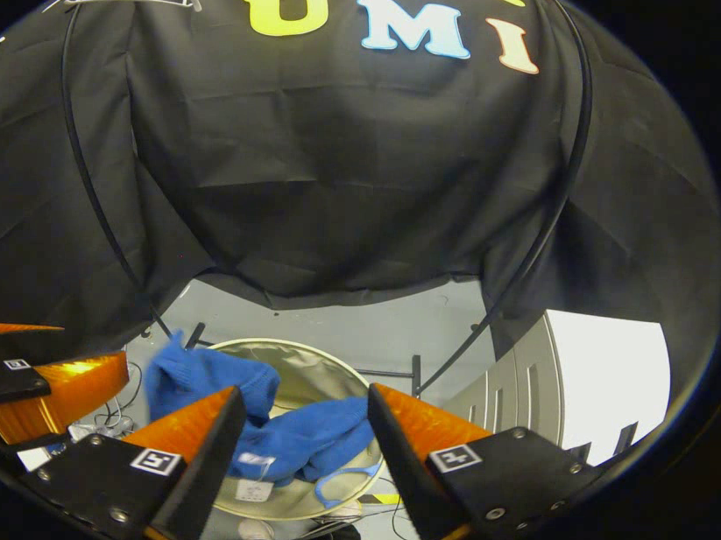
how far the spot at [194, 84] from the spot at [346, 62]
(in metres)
0.472

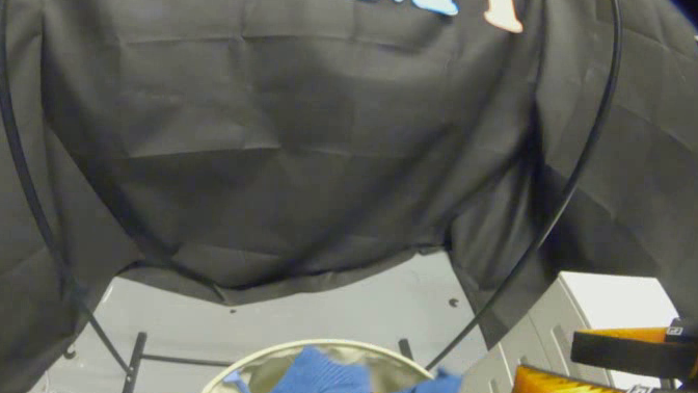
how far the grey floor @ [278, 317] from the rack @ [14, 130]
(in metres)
1.028

